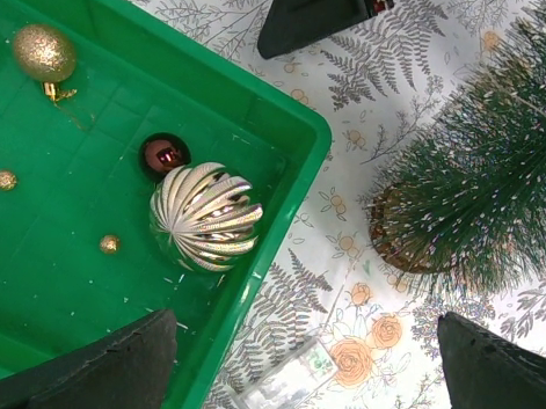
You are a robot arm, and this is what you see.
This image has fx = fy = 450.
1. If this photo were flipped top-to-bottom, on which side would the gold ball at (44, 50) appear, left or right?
Left.
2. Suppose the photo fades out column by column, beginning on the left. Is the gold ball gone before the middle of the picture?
Yes.
